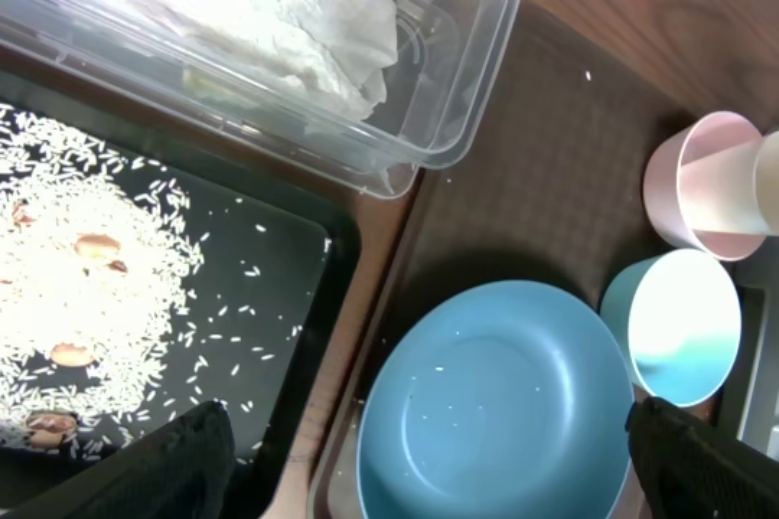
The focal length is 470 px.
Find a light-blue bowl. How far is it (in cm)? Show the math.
Location: (670, 307)
Opposite edges: (647, 259), (712, 392)
Size in pixels = sqrt((712 - 647)^2 + (392 - 259)^2) = 148 px
True size ≈ 11.7 cm
Distance = focal length * true size / size in pixels = 470 * 11.7 / 148 = 37.2 cm
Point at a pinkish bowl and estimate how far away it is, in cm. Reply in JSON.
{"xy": [723, 129], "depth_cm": 38.5}
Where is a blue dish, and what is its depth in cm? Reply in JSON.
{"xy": [492, 434], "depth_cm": 33.6}
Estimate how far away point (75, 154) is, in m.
0.248
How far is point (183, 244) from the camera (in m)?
0.268
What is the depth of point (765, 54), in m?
0.468
